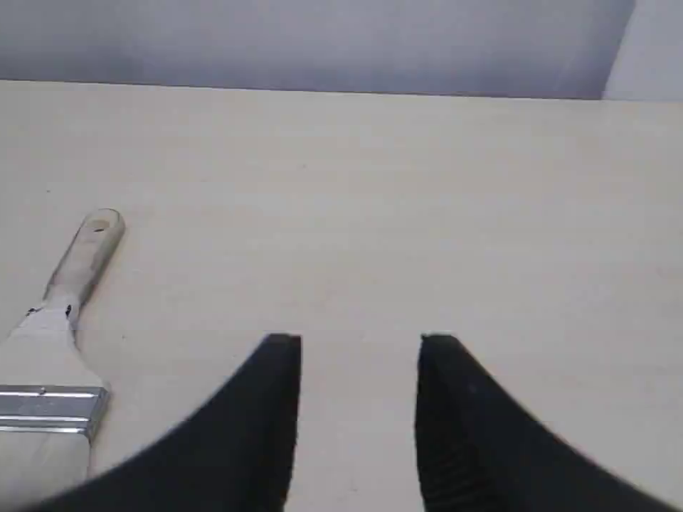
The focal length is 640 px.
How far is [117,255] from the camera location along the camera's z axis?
1.405ft

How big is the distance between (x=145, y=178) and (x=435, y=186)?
0.771 feet

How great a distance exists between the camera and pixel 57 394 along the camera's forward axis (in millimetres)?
329

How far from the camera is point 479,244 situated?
45.7cm

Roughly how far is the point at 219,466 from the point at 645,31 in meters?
0.722

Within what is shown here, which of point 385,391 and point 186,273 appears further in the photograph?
point 186,273

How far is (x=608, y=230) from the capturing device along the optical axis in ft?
1.573

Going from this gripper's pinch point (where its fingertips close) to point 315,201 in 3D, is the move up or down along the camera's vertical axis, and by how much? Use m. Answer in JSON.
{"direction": "up", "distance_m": 0.066}

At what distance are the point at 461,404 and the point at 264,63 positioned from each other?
25.95 inches

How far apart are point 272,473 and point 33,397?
0.281 metres

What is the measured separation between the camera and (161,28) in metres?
0.673

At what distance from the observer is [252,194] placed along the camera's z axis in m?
0.500

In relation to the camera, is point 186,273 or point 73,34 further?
point 73,34

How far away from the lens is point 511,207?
0.501 metres

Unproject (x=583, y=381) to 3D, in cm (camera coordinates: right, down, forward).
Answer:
(13.3, 6.9, 35.2)

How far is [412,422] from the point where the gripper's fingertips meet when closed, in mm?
214

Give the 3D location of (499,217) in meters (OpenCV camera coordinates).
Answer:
(0.122, -0.029, 0.488)

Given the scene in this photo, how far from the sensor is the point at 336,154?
22.18 inches

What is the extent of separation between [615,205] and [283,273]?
27.9 centimetres

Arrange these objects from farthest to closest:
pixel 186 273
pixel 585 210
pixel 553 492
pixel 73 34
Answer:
pixel 73 34
pixel 585 210
pixel 186 273
pixel 553 492

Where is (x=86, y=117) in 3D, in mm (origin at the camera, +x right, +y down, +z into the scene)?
(-240, -130, 602)

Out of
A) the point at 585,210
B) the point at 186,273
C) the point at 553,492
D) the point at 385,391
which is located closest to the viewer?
the point at 553,492

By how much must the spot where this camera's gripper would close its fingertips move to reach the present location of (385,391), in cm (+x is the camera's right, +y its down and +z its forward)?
(2.0, 4.9, 21.9)

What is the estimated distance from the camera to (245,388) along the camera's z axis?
0.304 ft

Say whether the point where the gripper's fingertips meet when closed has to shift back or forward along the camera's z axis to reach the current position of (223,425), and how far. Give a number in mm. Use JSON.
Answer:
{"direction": "back", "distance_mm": 39}

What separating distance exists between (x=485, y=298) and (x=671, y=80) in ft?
1.465

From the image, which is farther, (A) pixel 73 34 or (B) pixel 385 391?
(A) pixel 73 34
